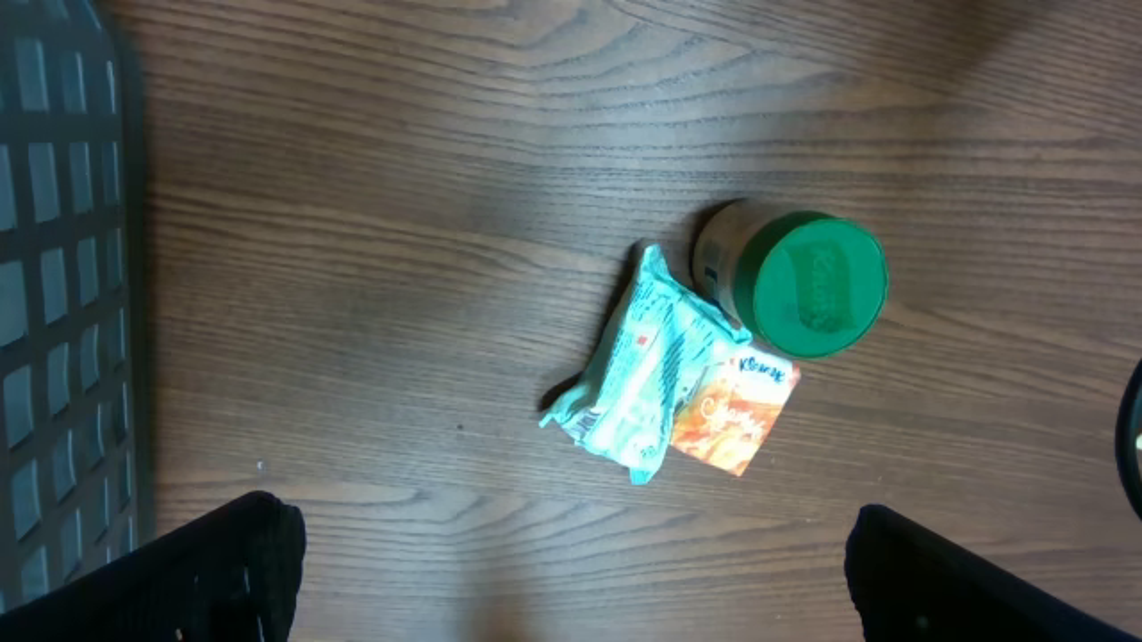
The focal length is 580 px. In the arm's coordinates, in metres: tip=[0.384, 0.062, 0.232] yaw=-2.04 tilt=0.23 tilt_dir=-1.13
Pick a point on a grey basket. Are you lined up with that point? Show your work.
Grey basket: at (77, 516)
Where the gripper would land: (509, 267)
Gap right in the image ≈ -0.181 m
Gap up in the image ≈ -0.083 m
Image right, in the arm's axes = (cos(yaw), sin(yaw)) = (cos(-2.04), sin(-2.04)) = (-0.452, -0.892)
Image up, in the arm's axes = (-sin(yaw), cos(yaw)) = (0.892, -0.452)
Move = gap right × image right + gap up × image up = -0.181 × (-0.452, -0.892) + (-0.083) × (0.892, -0.452) = (0.008, 0.199) m
New position = tip + move = (0.384, 0.062) + (0.008, 0.199) = (0.392, 0.261) m
Length of the move = √(0.008² + 0.199²) = 0.199 m
Lined up (within 0.02 m)? 0.199 ≥ 0.02, so no
